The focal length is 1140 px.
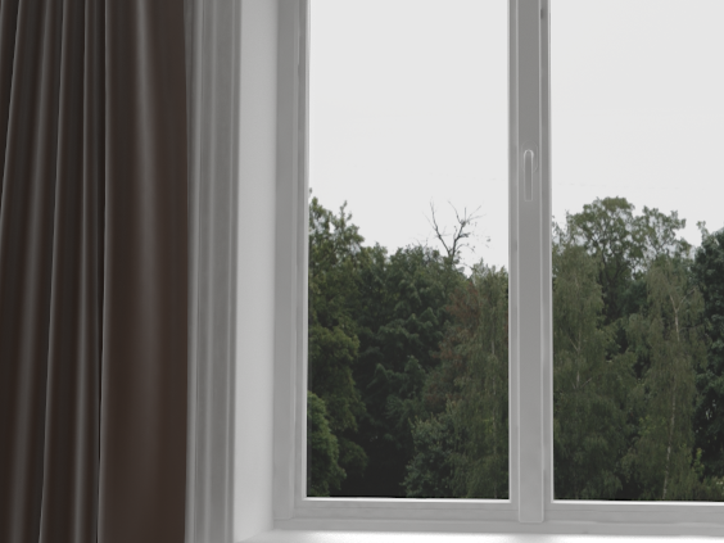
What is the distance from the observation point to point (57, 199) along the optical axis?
2133 mm

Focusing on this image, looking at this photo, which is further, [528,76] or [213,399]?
[528,76]

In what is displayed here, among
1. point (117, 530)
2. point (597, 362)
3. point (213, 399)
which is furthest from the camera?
point (597, 362)

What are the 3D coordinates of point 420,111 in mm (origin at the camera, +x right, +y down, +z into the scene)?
(130, -355, 2540)

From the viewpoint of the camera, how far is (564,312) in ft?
7.96

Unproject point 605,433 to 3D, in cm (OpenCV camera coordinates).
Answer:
(52, 34, 238)

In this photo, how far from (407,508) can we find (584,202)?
0.76 m

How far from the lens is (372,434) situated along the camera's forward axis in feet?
8.10

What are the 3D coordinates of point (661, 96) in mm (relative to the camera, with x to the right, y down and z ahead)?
(646, -376, 2445)

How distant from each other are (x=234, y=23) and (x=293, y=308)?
617mm

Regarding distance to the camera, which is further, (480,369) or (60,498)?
(480,369)

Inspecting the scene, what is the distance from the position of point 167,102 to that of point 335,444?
0.83 m

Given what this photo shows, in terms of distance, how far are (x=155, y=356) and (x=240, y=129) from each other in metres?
0.50

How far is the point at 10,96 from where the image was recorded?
85.7 inches

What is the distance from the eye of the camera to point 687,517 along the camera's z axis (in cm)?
230

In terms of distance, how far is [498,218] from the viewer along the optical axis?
2.48 metres

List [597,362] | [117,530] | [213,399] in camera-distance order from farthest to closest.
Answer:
[597,362], [213,399], [117,530]

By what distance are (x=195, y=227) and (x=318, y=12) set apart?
678mm

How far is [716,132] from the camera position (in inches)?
95.0

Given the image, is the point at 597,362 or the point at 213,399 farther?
the point at 597,362

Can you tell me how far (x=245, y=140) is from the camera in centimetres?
231

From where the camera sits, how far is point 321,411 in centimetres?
250

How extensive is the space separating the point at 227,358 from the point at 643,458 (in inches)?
35.2
